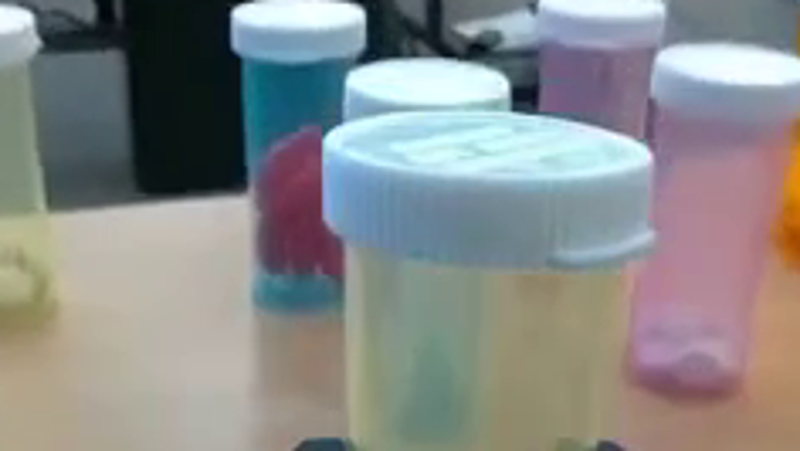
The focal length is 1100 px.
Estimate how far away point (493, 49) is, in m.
3.049
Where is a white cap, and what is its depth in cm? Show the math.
Pixel: (466, 188)
Edge pixels: (323, 191), (649, 191)
Size in pixels = 649 − 323 = 326 px
Actual size ≈ 2.6 cm
Distance = focal length × actual size / size in pixels = 1100 × 2.6 / 326 = 8.8 cm
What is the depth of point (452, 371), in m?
0.092
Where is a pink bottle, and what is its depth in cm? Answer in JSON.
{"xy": [730, 89], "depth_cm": 17.5}
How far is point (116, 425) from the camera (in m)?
0.189
